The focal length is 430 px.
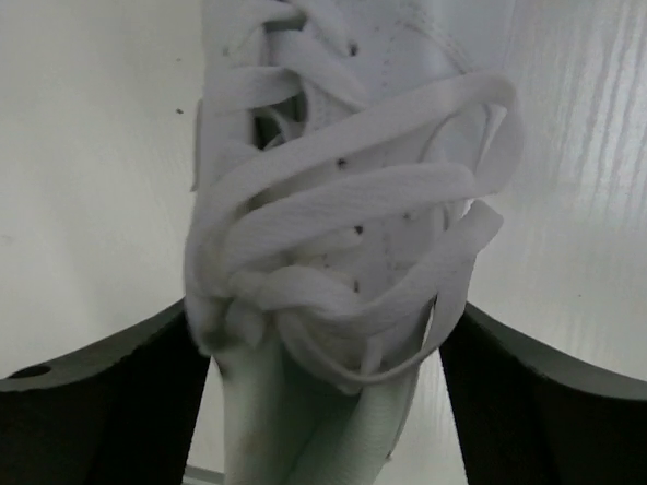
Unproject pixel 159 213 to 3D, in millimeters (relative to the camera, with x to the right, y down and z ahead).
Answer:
(-91, -16, 239)

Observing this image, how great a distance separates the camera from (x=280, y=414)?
0.116 meters

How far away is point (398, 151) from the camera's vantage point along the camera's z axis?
0.330 ft

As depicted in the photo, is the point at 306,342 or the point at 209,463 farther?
the point at 209,463

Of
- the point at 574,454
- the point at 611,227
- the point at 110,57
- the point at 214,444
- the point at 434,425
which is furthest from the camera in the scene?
the point at 214,444

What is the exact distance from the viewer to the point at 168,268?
0.258 meters

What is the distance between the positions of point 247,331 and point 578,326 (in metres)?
0.166

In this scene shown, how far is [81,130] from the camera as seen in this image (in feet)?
0.745

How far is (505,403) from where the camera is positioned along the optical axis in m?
0.085

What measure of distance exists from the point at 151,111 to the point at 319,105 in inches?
5.52

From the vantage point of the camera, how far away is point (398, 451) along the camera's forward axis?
10.95 inches

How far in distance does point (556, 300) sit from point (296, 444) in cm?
14.1

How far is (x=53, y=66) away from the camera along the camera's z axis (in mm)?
213

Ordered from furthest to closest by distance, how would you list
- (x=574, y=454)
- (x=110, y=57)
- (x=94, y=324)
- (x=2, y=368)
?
(x=2, y=368), (x=94, y=324), (x=110, y=57), (x=574, y=454)

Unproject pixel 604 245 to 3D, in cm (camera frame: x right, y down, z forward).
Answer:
(11.9, 0.1, 17.6)

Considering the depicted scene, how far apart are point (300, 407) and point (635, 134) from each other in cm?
15.3

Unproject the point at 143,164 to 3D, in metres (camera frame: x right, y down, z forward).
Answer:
(-0.094, -0.041, 0.226)

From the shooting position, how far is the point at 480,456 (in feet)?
0.326

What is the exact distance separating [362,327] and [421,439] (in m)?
0.205

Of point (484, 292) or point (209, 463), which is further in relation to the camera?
point (209, 463)

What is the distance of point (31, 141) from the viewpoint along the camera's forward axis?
0.791 ft

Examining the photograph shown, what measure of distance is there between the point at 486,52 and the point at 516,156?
41 millimetres

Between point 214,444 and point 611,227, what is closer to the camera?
point 611,227
